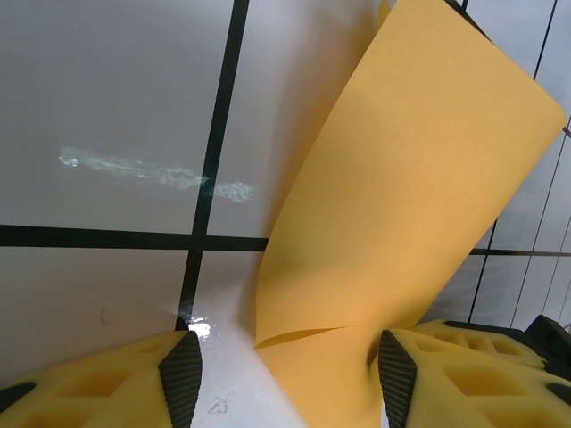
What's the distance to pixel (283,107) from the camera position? approximately 0.095 m
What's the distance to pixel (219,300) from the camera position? approximately 0.095 m
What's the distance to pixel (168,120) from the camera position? approximately 0.076 m
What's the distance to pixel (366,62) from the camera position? approximately 0.093 m
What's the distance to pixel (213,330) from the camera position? approximately 0.096 m
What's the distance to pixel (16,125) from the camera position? approximately 0.060 m
